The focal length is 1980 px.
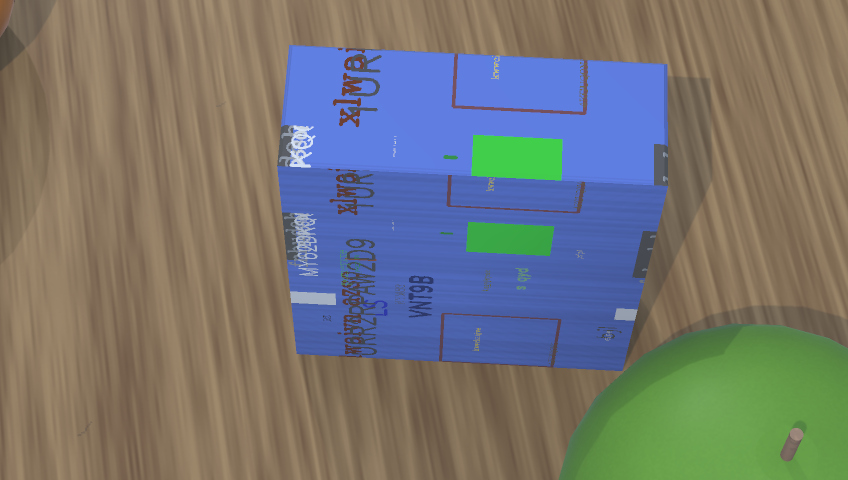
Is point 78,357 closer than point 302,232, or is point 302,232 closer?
point 302,232

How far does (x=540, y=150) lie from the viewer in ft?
1.263

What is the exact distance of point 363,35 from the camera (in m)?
0.503

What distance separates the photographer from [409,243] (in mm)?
409

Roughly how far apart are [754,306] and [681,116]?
0.179 feet

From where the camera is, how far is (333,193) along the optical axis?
39.2 centimetres

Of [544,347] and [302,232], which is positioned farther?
[544,347]

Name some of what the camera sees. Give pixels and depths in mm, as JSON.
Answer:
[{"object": "box", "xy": [470, 204], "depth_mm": 393}]

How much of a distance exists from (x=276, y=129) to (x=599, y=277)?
10.9 cm

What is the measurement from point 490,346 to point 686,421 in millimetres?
83

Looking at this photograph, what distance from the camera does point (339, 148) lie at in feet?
1.261

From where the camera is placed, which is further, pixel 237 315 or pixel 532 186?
pixel 237 315

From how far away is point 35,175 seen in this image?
0.483 metres

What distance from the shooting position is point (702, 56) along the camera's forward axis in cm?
50.2

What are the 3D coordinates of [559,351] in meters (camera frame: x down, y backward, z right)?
(0.025, -0.452, 0.031)

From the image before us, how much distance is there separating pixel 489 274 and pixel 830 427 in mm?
83

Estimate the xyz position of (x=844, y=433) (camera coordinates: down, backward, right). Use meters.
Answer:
(0.037, -0.373, 0.079)

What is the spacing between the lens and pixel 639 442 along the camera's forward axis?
14.92 inches
